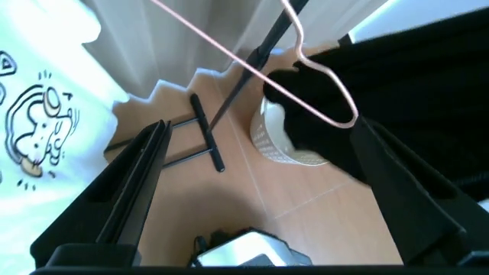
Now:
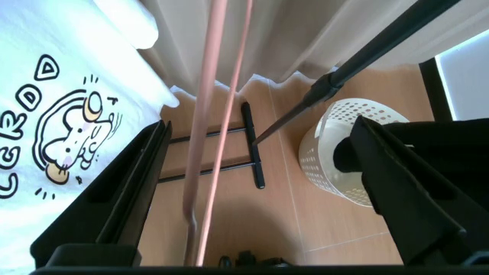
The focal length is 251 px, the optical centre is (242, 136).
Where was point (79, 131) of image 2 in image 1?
[44, 126]
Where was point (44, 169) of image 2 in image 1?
[19, 163]
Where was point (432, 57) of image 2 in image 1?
[346, 33]
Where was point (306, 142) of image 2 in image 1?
[255, 121]
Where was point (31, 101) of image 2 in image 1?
out of view
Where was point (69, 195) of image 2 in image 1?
[47, 188]
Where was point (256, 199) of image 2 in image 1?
[218, 182]
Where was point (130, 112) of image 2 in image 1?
[86, 108]
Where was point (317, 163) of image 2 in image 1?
[266, 137]
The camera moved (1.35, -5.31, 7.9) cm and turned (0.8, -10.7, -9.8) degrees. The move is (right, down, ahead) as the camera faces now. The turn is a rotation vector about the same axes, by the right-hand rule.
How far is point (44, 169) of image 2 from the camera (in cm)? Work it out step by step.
Match in image 1: (19, 163)
Lens distortion: too large to triangulate
Depth: about 34.8 cm
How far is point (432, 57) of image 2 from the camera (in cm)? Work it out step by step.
Match in image 1: (346, 33)
Lens distortion: small
Without the rotation = (346, 33) rotated by (-0.8, 10.7, 9.8) degrees = (424, 51)
Shift in x = 424 - 432 = -8 px, too small to triangulate
Depth: about 127.1 cm
